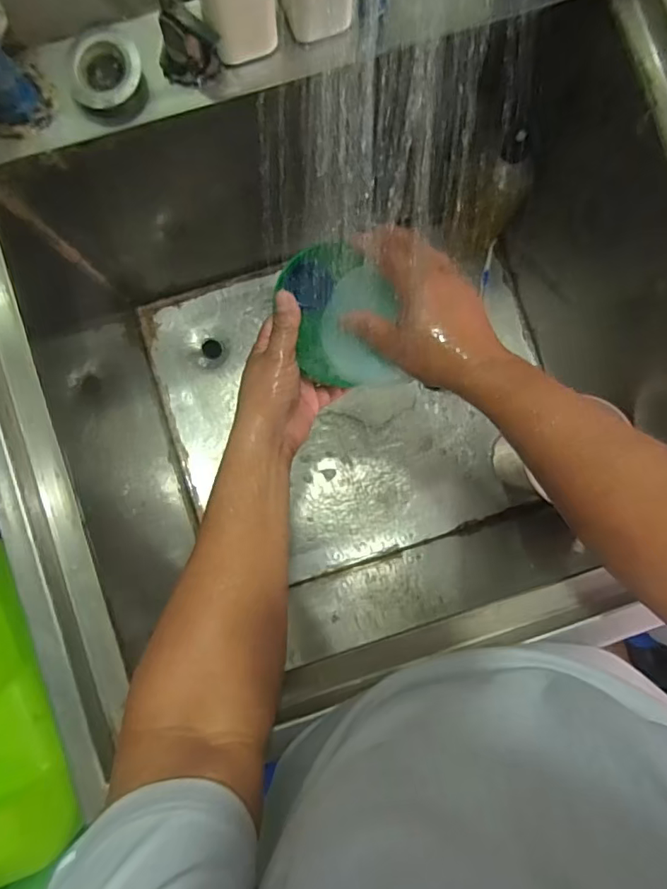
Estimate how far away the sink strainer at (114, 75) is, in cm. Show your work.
Edge pixels: (110, 27), (110, 124)
Actual span ≈ 8.6 cm
Span in the image = 124 − 27 = 97 px
Focal length ≈ 520 px
Depth = focal length × actual span ÷ span in the image = 520 × 8.6 ÷ 97 = 46.1 cm
